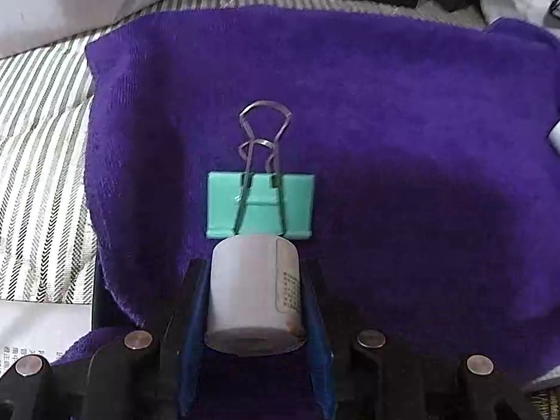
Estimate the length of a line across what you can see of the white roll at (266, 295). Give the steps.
Real size ≈ 2.6 cm
Edge pixels: (210, 295), (300, 295)
Size in the image = 300 - 210 = 90 px
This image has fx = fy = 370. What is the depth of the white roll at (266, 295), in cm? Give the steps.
Distance = focal length · real size / size in the image = 370 · 2.6 / 90 = 10.7 cm
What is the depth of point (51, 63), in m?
0.22
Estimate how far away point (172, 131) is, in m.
0.17
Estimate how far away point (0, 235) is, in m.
0.15
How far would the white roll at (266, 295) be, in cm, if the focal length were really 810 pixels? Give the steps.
Distance = focal length · real size / size in the image = 810 · 2.6 / 90 = 23.4 cm
